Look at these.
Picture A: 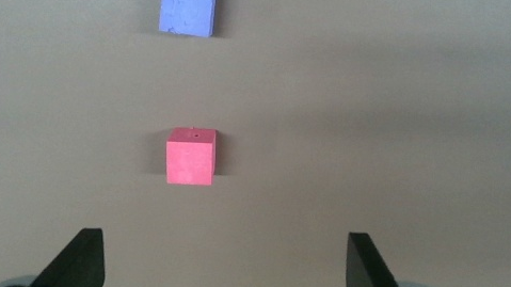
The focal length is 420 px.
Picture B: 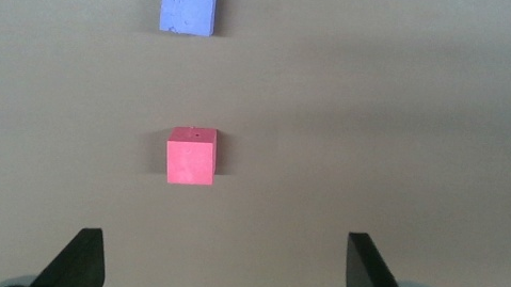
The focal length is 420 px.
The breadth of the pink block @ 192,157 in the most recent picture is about 0.064 metres.
